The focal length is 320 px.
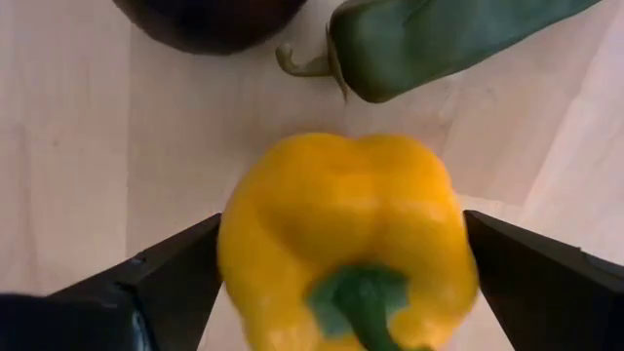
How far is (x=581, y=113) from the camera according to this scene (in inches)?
5.39

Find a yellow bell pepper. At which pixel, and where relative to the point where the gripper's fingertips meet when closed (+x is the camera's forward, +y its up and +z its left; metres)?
[347,229], offset (-0.033, 0.006, 0.002)

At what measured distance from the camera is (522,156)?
143mm

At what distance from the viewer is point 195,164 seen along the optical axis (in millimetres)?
147

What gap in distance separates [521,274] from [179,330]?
0.283 ft

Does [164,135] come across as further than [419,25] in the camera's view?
Yes

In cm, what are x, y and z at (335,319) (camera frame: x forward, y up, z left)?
(7.9, -3.6, -0.6)

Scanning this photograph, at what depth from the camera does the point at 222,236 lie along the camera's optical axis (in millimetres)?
85

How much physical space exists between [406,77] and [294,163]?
0.048 m

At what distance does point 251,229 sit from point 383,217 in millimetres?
33

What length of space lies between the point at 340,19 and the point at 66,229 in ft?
0.539

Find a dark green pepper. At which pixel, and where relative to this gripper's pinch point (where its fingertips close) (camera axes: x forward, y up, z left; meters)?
[448, 39], offset (-0.012, 0.060, -0.031)

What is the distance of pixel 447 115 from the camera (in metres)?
0.138

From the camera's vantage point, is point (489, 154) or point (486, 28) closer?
point (486, 28)

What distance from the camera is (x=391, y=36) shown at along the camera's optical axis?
9.8 cm

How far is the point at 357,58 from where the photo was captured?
102 mm

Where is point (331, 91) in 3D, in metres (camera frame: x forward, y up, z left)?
(0.136, 0.036, -0.008)

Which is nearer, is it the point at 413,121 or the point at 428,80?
the point at 428,80

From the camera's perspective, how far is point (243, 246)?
8.0 cm
